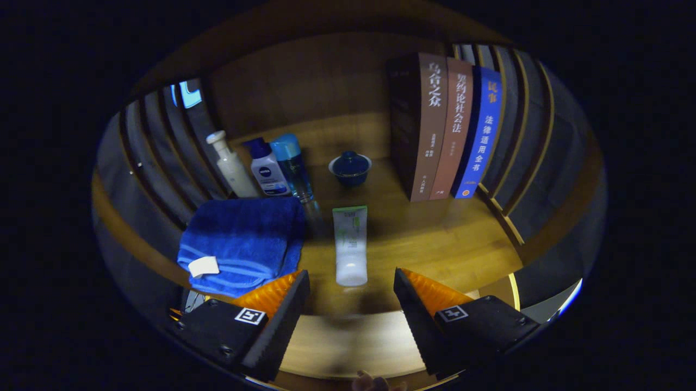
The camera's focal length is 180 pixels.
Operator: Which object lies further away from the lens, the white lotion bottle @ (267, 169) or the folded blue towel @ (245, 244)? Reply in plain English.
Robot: Seen from the camera, of the white lotion bottle @ (267, 169) and the folded blue towel @ (245, 244) the further one is the white lotion bottle.
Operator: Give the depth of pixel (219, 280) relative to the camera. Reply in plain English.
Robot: The photo places pixel (219, 280) at a depth of 15.8 cm.
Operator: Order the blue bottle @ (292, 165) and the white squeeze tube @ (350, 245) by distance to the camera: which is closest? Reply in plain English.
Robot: Of the blue bottle @ (292, 165) and the white squeeze tube @ (350, 245), the camera is closer to the white squeeze tube.
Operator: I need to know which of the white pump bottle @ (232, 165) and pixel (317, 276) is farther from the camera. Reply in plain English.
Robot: Comparing how far the white pump bottle @ (232, 165) and pixel (317, 276) are from the camera, the farther is the white pump bottle @ (232, 165).
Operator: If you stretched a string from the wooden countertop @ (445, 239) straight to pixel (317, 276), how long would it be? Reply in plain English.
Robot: The distance separating the wooden countertop @ (445, 239) and pixel (317, 276) is roughly 18.8 cm.
